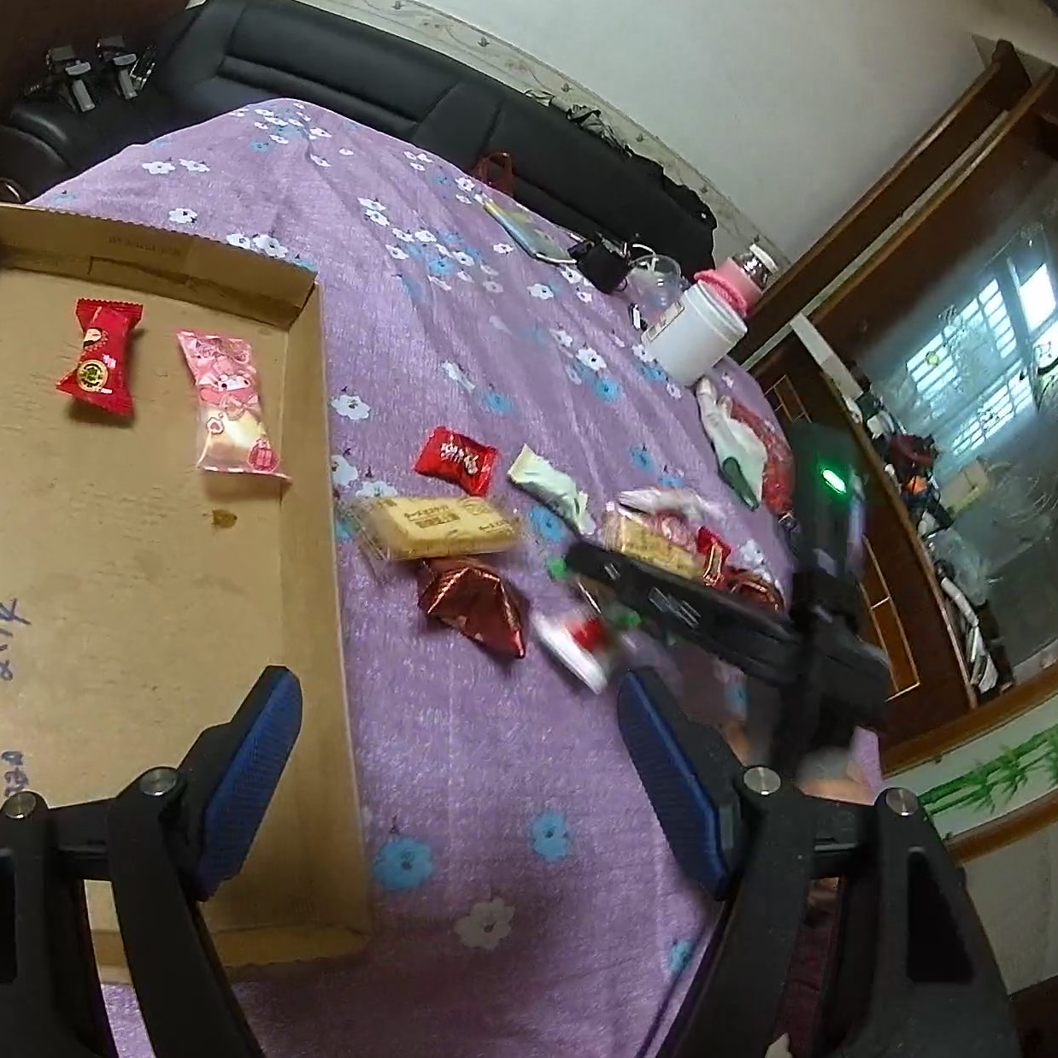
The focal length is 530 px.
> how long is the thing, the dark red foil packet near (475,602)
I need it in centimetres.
Maybe 5.4 centimetres.
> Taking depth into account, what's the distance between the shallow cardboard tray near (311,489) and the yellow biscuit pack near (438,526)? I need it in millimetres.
They're about 62 millimetres apart.
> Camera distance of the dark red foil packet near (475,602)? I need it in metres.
Close to 0.222 metres.
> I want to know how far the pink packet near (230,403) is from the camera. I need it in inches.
It's roughly 8.0 inches from the lens.
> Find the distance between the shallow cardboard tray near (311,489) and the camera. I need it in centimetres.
19.7 centimetres from the camera.
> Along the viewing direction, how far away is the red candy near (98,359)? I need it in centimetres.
Around 17.3 centimetres.
